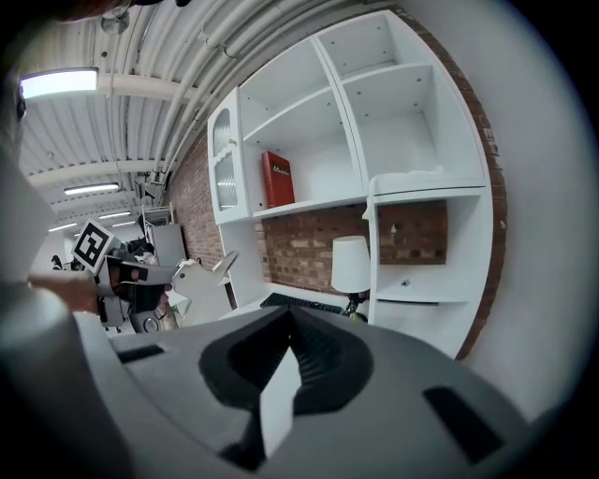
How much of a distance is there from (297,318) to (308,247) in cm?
68.0

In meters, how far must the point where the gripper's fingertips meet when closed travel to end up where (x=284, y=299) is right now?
0.726

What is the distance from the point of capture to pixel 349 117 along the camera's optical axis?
0.273 meters

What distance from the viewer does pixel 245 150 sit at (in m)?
0.502

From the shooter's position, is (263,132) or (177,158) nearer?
(263,132)

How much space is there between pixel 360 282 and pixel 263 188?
0.521 m

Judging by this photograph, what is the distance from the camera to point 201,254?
5.839 ft

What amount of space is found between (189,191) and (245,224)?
1.603m

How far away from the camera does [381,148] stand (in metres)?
0.424

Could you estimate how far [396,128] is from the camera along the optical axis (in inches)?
14.67

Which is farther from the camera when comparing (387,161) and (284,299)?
(284,299)

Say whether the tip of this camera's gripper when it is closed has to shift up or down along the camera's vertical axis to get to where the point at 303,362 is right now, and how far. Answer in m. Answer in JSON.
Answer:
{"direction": "down", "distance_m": 0.039}

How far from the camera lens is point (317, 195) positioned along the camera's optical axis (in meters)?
0.614

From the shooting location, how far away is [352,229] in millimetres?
618

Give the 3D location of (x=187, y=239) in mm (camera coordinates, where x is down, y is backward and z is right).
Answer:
(-5, -2091, -1812)

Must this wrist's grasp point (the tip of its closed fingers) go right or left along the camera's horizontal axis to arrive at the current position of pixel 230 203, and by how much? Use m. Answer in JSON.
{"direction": "left", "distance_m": 0.272}

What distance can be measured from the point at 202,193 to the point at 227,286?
1095 mm

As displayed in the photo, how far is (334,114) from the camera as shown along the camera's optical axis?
0.387 metres

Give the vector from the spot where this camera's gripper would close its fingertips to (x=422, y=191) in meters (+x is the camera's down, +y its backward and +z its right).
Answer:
(-0.153, -0.121, 0.276)

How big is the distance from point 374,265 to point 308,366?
303 mm

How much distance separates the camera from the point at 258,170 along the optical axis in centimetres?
55.8

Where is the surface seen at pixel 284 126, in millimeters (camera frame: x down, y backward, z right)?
(-413, -439, -32)

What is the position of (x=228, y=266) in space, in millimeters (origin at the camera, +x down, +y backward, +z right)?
(50, -246, -120)

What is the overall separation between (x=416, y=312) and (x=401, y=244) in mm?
292

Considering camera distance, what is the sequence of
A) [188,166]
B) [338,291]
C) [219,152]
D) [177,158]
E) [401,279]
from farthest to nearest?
1. [177,158]
2. [188,166]
3. [338,291]
4. [219,152]
5. [401,279]

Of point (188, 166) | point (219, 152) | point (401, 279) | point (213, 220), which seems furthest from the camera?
point (188, 166)

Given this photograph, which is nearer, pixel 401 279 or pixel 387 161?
pixel 401 279
